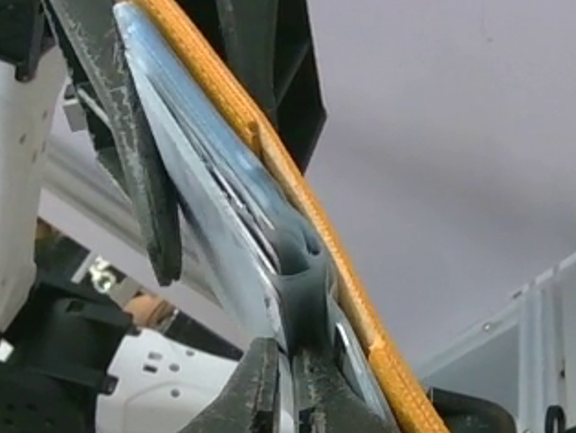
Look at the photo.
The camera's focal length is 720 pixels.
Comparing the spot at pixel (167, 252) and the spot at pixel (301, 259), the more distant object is the spot at pixel (167, 252).
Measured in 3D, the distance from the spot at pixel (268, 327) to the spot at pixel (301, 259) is 1.8 cm.
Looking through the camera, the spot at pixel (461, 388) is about 71.4 cm away.
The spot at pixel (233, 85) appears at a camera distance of 15.3 cm.
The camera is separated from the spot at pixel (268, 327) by 14.2 cm.
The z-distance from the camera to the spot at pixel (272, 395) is 10.7 cm.
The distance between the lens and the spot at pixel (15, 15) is 29.1 cm.
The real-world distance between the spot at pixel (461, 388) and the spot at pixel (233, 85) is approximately 62.5 cm.
